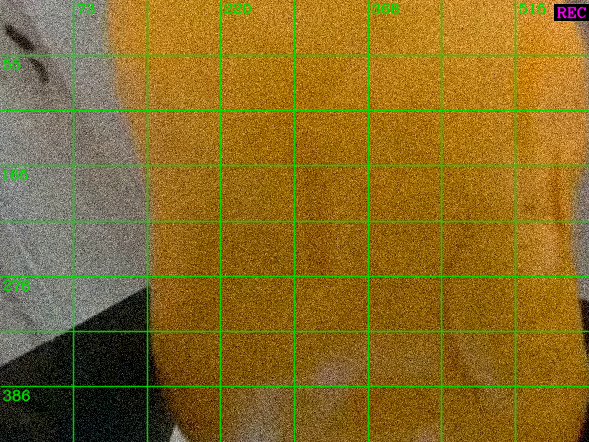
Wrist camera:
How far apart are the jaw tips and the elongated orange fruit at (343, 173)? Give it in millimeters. Roughly 53mm
